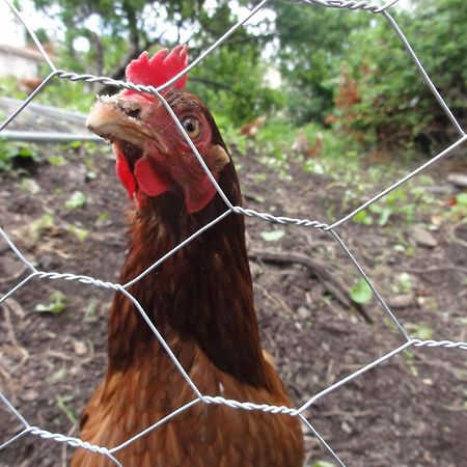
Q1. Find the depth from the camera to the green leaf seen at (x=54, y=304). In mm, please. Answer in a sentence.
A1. The camera sees the green leaf seen at (x=54, y=304) at a depth of 874 millimetres.

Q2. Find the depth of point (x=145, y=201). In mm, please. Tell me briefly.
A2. The camera sees point (x=145, y=201) at a depth of 553 millimetres.

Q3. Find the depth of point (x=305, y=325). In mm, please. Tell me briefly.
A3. The camera sees point (x=305, y=325) at a depth of 969 millimetres.

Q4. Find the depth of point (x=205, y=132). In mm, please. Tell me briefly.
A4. The camera sees point (x=205, y=132) at a depth of 525 millimetres.

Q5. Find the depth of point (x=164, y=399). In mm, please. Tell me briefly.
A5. The camera sees point (x=164, y=399) at a depth of 553 millimetres.

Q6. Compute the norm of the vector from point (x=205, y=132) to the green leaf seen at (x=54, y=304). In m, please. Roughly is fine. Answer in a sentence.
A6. The 3D distance between point (x=205, y=132) and the green leaf seen at (x=54, y=304) comes to 0.44 metres.

